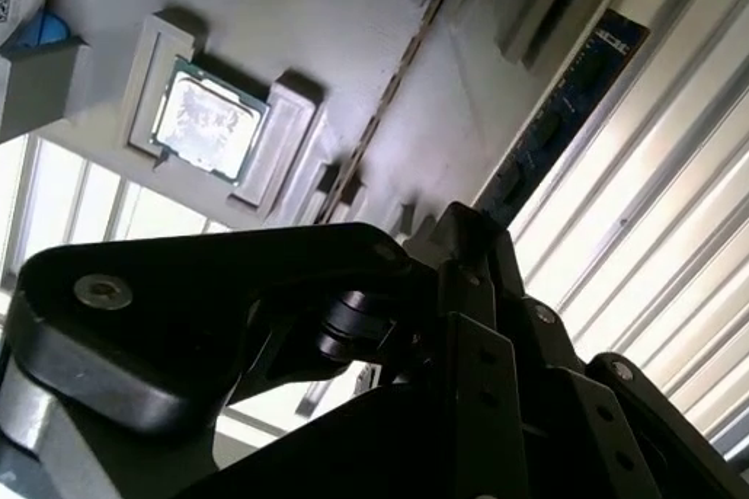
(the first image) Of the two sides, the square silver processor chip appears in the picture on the left.
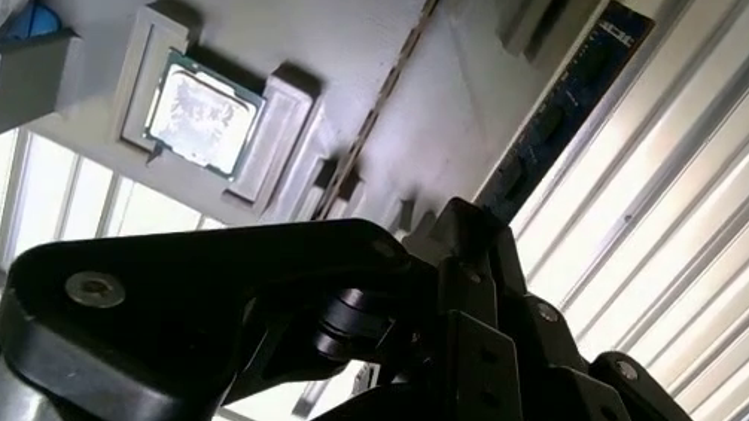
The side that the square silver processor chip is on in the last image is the left.
